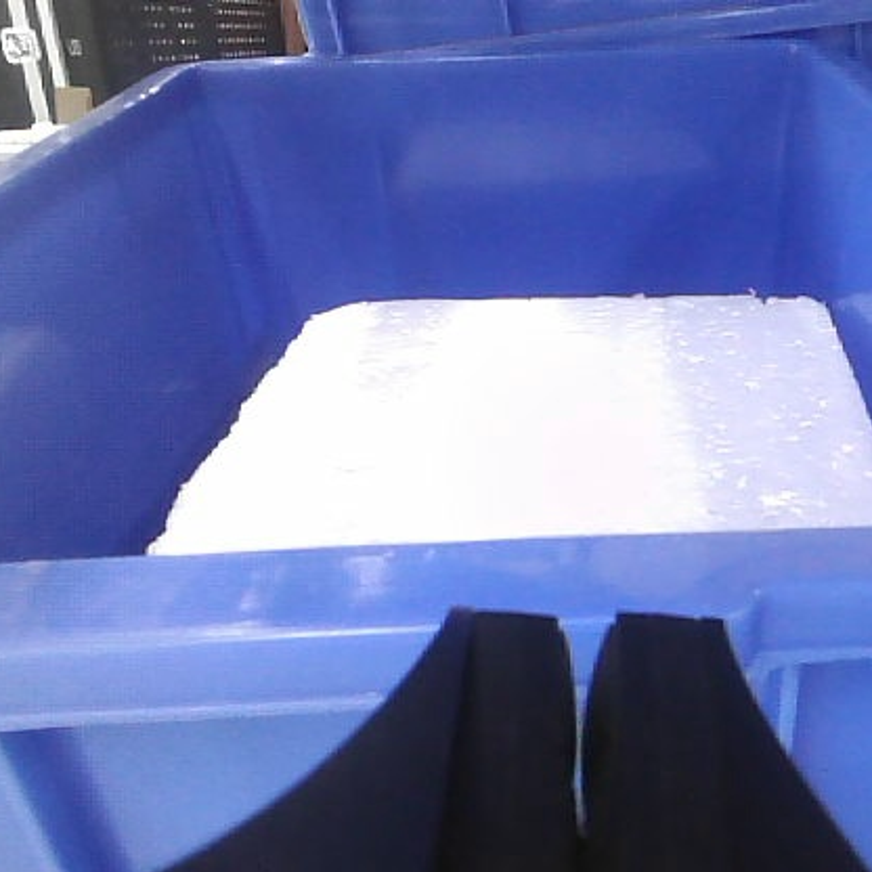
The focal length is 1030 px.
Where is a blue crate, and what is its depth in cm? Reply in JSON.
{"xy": [537, 189], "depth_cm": 58.8}
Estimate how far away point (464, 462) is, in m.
0.37
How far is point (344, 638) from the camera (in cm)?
14.8
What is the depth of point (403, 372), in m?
0.44
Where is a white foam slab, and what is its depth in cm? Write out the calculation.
Position in the image: (537, 420)
Opposite edges: (228, 430), (865, 404)
Size in pixels = √((865 - 228)² + (430 - 404)²) = 638 px
Actual size ≈ 24.2 cm
Distance = focal length · actual size / size in pixels = 1030 · 24.2 / 638 = 39.1 cm
